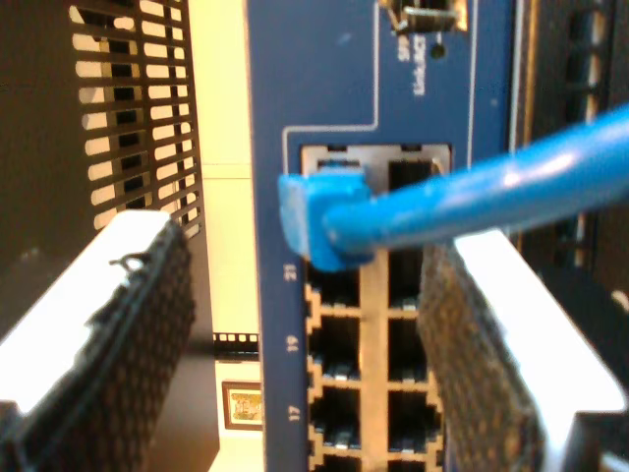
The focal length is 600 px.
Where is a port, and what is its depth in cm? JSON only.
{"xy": [407, 356], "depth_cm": 11.5}
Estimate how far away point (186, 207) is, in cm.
47.2
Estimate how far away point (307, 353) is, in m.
0.113
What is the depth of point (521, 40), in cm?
9.0
